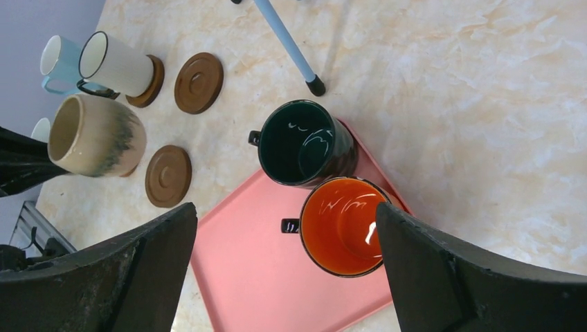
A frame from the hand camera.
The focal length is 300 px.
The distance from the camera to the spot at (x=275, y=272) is 0.384 metres.
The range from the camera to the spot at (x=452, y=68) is 0.322 metres.
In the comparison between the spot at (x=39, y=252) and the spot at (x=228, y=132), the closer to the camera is the spot at (x=228, y=132).
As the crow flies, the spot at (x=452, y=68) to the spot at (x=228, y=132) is 0.317 metres.
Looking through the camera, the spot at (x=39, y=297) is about 0.055 metres away.
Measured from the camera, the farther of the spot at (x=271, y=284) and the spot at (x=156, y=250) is the spot at (x=271, y=284).
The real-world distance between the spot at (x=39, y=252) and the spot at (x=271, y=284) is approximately 0.675 metres.
